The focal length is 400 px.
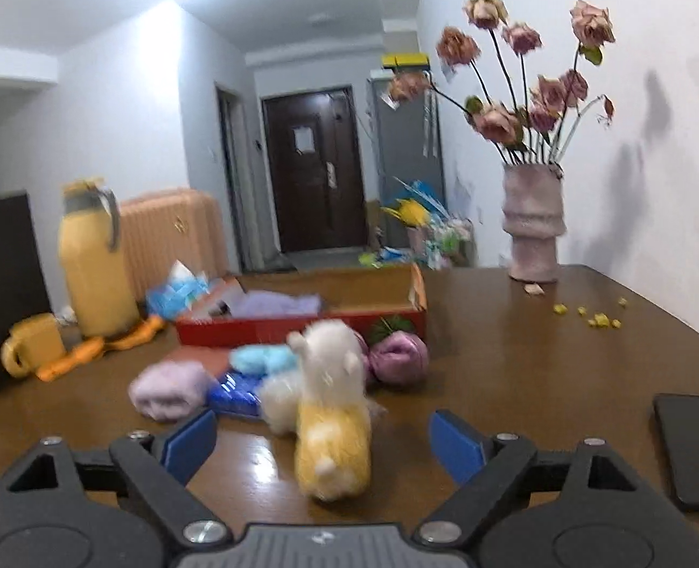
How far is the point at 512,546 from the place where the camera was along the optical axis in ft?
0.15

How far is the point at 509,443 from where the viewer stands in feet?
0.29

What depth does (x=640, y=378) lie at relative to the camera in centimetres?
37.2

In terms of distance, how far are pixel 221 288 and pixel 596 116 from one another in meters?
0.87

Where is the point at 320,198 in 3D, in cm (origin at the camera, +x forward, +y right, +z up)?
(503.4, -35.8, 108.8)

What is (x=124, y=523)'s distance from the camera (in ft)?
0.16

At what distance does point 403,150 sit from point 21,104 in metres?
3.78

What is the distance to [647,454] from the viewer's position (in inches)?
10.15

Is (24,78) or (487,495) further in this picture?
(24,78)

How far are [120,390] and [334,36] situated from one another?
4777 millimetres

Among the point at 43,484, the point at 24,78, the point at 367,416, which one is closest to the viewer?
the point at 43,484

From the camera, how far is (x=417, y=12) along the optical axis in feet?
10.26

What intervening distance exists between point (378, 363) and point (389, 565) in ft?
1.22

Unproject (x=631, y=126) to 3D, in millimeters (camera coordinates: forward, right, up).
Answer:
(593, 551, 319)

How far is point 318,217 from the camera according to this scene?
5103mm

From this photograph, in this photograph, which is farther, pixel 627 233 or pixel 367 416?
pixel 627 233

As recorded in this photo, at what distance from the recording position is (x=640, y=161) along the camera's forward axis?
59.1 centimetres

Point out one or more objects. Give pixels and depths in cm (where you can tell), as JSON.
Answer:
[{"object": "plush toy", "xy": [329, 416], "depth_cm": 29.1}, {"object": "table", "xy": [539, 363], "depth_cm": 44.6}, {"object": "black phone", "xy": [696, 449]}]
